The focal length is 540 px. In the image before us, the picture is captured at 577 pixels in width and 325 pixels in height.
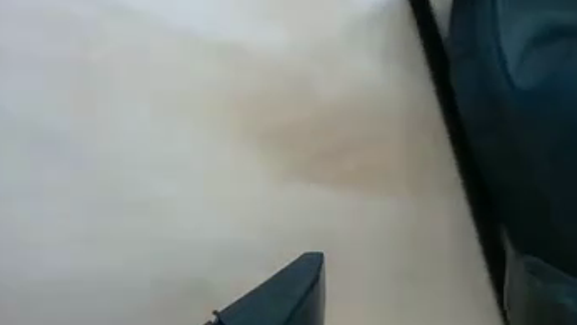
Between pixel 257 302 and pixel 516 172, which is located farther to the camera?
pixel 516 172

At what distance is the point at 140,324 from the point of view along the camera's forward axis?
12.9 centimetres

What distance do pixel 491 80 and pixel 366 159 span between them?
0.058 meters

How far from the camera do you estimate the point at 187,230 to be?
13.8cm

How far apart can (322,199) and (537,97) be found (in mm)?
87

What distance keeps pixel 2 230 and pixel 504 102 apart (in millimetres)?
156

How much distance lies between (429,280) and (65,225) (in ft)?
0.364

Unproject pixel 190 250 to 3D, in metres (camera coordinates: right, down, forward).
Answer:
(-0.023, 0.022, 0.138)

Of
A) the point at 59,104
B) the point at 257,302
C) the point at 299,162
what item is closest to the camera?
the point at 257,302

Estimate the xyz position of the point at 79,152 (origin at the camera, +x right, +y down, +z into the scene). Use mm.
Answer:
(-46, -2, 130)

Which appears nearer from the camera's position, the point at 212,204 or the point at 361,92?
the point at 212,204

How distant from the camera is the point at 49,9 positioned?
133 mm

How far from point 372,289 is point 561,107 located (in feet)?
0.305

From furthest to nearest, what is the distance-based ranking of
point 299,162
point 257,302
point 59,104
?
1. point 299,162
2. point 59,104
3. point 257,302

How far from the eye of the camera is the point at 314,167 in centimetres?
16.2

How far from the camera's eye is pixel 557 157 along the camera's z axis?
18.3 centimetres

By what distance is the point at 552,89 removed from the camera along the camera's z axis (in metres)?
0.180

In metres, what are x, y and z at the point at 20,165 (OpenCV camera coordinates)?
(-0.056, 0.001, 0.124)

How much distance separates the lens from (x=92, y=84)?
134 mm

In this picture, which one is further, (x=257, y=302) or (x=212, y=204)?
(x=212, y=204)

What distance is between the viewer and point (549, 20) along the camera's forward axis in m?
0.201

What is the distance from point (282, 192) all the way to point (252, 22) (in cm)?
5.0

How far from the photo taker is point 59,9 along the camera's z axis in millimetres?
134
